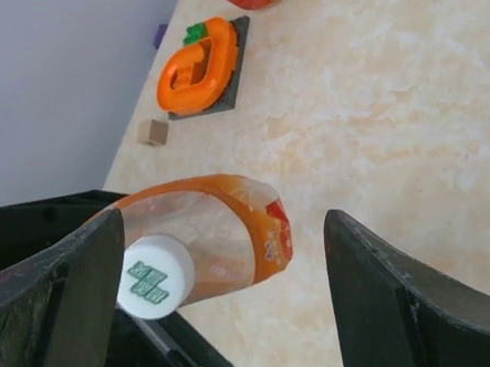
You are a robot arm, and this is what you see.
Input: Rejecting the object shown lower in the frame, which of the white cap at (156, 281) or the bottle at (206, 224) would be chosen?
A: the white cap
B: the bottle
Output: B: the bottle
Input: In a top-to-bottom list of what's in the photo, would the bottle at (206, 224) be placed ahead of the white cap at (156, 281)?
A: no
B: yes
Output: B: yes
